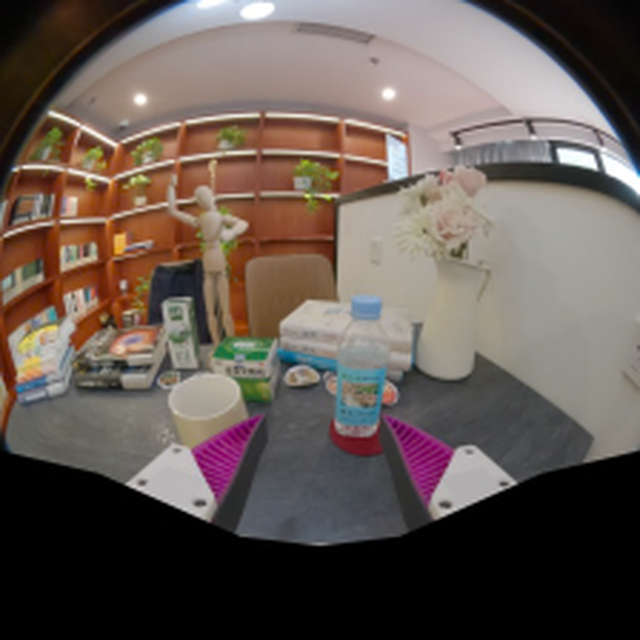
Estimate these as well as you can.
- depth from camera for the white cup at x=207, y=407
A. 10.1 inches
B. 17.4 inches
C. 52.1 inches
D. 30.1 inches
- A
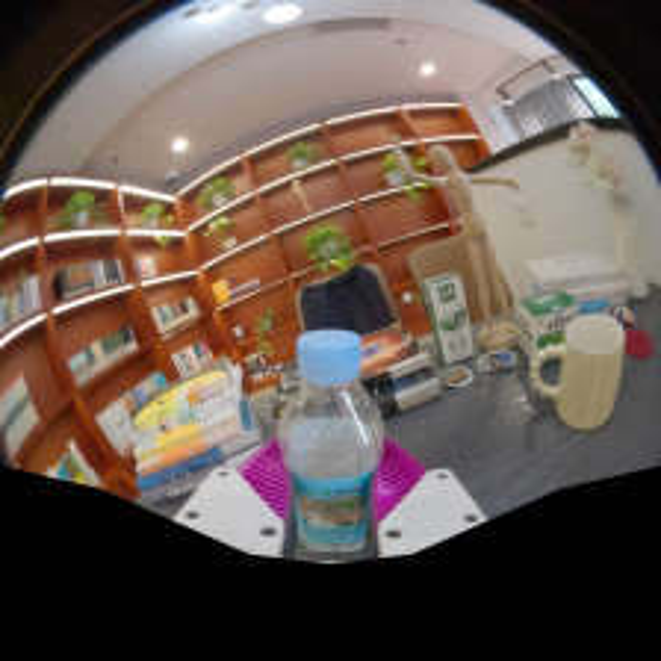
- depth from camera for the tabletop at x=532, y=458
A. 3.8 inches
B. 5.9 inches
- B
